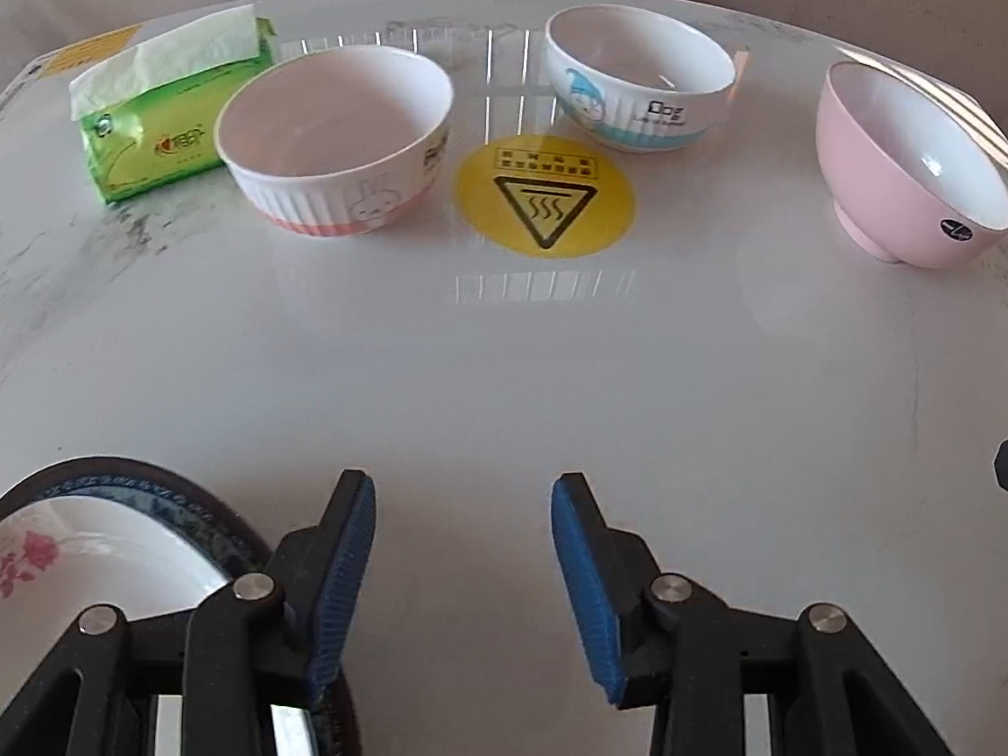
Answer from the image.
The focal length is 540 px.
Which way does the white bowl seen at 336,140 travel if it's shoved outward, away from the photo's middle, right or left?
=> left
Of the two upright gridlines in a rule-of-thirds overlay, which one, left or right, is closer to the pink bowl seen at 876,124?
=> right
